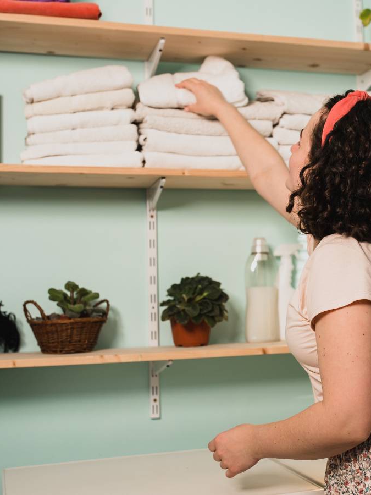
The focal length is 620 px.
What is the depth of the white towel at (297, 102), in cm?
181.7
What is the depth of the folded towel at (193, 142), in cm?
170.5
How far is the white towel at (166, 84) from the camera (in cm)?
173.8
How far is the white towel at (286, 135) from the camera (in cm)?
179.6
